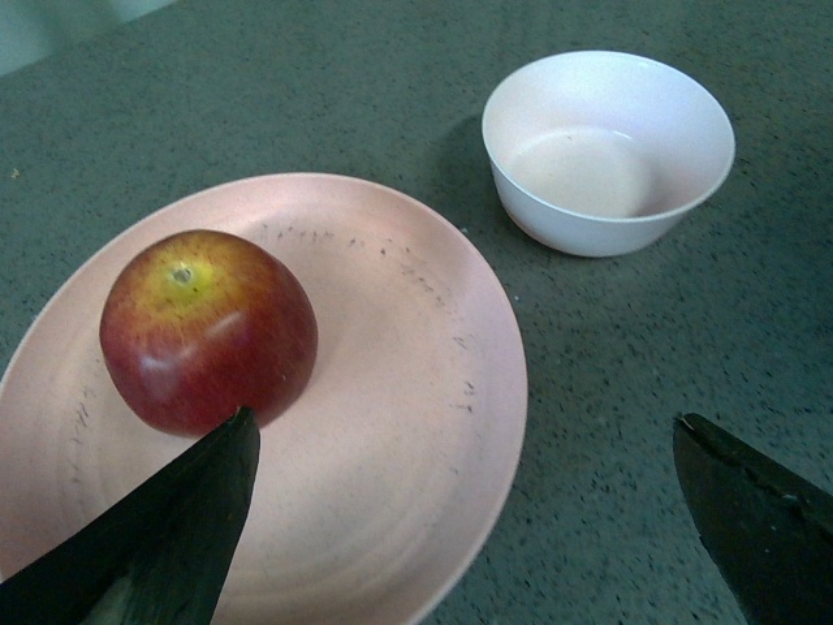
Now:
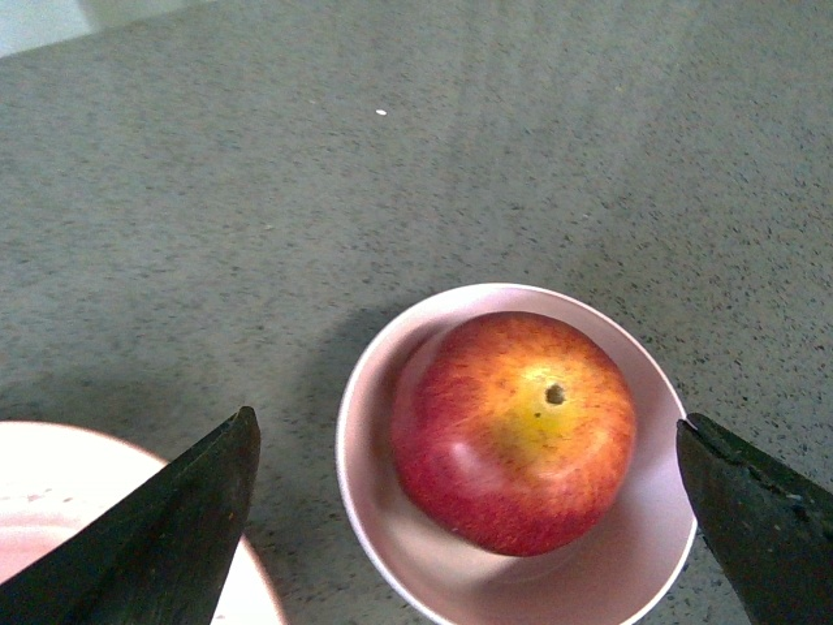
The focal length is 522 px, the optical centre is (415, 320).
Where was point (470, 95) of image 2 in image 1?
out of view
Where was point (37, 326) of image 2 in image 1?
[247, 155]
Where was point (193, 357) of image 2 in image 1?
[360, 158]
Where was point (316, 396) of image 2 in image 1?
[452, 169]
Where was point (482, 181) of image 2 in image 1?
[546, 32]
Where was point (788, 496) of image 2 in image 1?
on the gripper
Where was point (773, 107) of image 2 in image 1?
out of view
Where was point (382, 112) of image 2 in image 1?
out of view
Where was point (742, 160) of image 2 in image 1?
out of view
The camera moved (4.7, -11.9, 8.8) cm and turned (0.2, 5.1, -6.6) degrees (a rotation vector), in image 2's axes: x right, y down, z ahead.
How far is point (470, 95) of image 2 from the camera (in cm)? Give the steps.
Match in image 1: out of view, so can't triangulate
Depth by eye: about 33.5 cm
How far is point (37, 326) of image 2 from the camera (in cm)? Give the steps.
Match in image 1: (247, 155)
Lens distortion: small
Corrected for the turn = (247, 155) rotated by (-0.2, -5.1, 6.6) degrees = (215, 130)
Parallax in y = 130 - 326 = -196 px
Pixels from centre = 130 - 320 = -190 px
Depth = (focal length * move down - pixels from centre * move ahead) / parallax = (522 * (-11.9) - (-190) * 8.8) / (-196) = (-6211.8 - (-1672)) / (-196) = -4539.8 / (-196) = 23.2 cm
